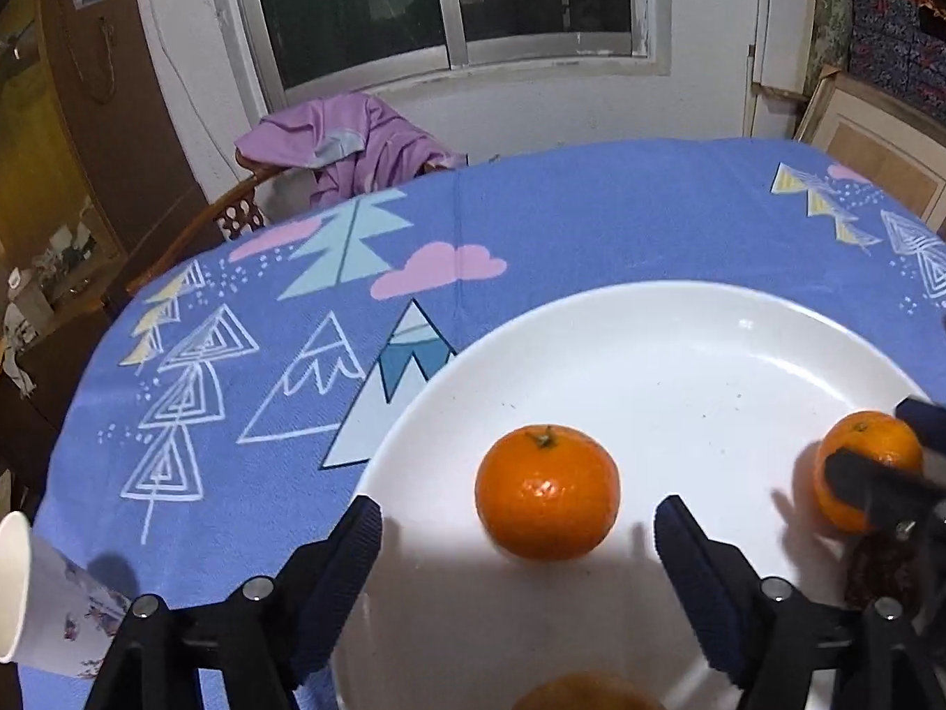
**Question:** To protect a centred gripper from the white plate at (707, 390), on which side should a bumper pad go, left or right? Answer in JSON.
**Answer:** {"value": "right"}

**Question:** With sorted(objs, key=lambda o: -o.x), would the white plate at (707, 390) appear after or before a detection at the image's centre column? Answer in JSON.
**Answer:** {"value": "before"}

